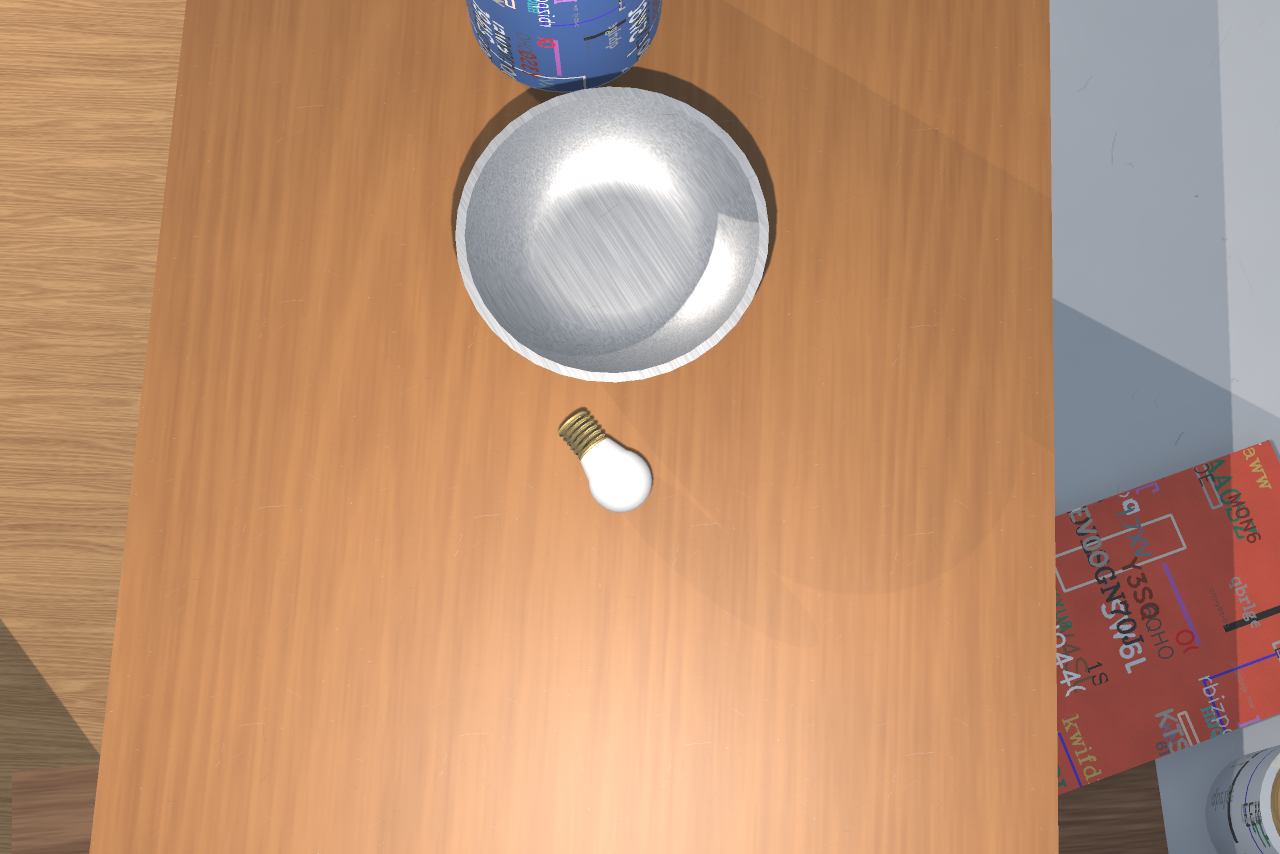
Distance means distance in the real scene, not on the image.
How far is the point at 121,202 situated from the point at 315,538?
1.224 m

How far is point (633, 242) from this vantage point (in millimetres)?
629

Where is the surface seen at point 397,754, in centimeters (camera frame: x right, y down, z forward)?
(-7.5, 10.2, 59.2)

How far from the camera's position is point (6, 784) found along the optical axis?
1.618 meters

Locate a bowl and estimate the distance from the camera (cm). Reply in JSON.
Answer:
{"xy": [612, 234], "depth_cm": 63.0}

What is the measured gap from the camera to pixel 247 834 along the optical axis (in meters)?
0.586

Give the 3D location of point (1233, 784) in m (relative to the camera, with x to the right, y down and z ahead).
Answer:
(0.292, 0.176, 0.934)

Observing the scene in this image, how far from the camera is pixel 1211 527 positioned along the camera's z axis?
1.003m

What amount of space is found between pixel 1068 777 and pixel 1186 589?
118mm

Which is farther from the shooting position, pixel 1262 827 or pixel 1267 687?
pixel 1267 687

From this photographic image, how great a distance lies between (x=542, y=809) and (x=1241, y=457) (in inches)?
22.07

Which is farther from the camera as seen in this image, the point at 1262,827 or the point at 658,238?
the point at 1262,827

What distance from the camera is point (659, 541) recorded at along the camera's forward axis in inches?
23.93

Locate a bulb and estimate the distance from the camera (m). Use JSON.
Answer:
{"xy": [607, 465], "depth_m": 0.595}

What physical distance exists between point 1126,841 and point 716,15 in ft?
1.727

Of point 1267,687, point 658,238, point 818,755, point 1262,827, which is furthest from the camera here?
point 1267,687

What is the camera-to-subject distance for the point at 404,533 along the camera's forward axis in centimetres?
60.9

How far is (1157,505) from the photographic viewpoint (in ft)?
3.302

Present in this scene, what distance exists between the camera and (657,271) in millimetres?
626
